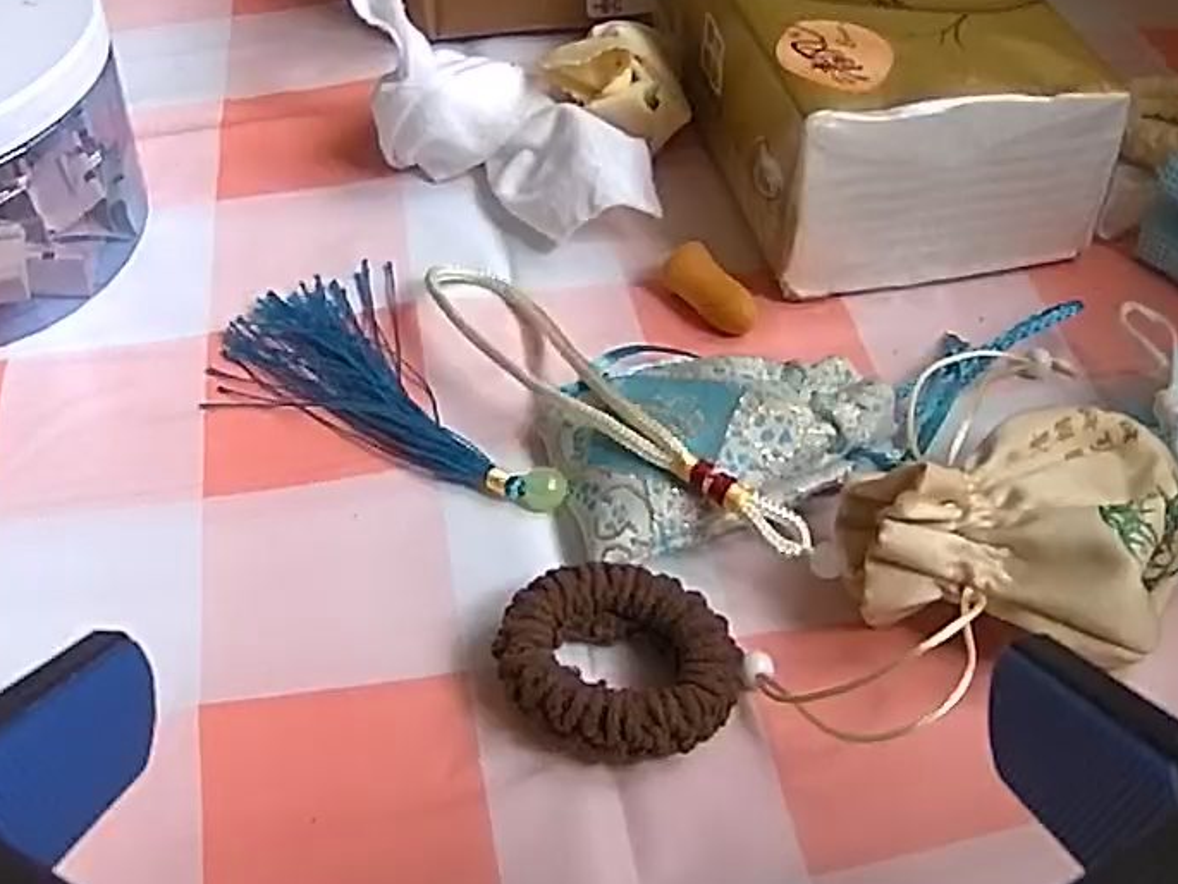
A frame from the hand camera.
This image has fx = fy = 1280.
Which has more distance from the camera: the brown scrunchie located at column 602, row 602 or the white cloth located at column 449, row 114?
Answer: the white cloth
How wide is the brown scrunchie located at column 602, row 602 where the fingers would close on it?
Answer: 1.9 in
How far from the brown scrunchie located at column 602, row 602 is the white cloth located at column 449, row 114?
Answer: 6.2 in
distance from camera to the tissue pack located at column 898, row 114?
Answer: 11.8 in
